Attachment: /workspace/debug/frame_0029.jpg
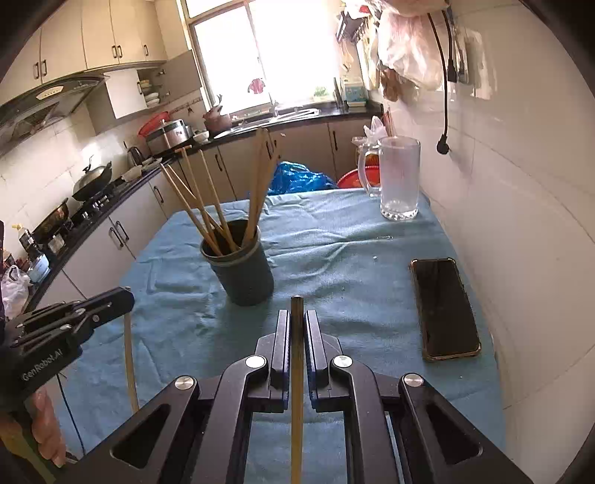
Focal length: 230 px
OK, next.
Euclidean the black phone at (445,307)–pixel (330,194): 38 cm.
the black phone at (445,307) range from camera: 25 cm.
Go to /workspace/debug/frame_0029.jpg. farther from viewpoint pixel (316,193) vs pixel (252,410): Pixel (316,193).
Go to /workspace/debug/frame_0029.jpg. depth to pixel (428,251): 34 cm.
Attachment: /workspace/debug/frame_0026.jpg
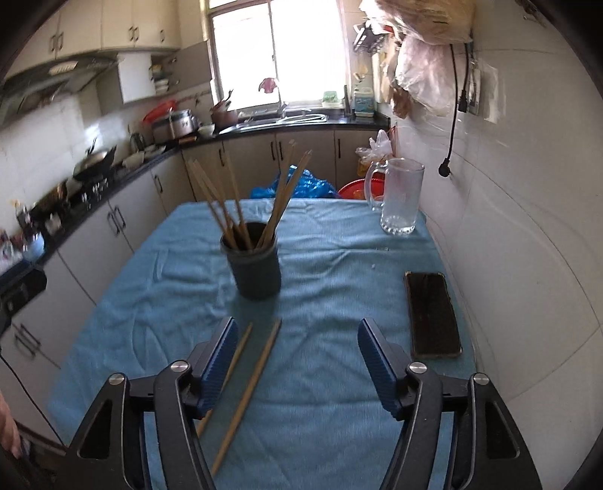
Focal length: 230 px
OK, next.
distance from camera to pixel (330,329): 32 cm.
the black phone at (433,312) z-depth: 30 cm.
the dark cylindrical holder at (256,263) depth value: 31 cm.
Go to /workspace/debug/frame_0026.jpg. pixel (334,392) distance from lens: 25 cm.
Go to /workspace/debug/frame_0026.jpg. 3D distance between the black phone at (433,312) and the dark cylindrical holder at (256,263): 27 cm.
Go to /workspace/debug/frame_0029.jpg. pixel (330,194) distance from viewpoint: 54 cm.
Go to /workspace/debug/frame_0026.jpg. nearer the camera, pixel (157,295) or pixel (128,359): Pixel (128,359).
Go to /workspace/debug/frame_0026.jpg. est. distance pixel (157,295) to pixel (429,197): 87 cm.
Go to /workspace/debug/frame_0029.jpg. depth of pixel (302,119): 119 cm.
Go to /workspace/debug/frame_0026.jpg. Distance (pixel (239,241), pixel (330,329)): 19 cm.
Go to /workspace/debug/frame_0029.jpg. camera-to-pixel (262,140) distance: 22 cm.
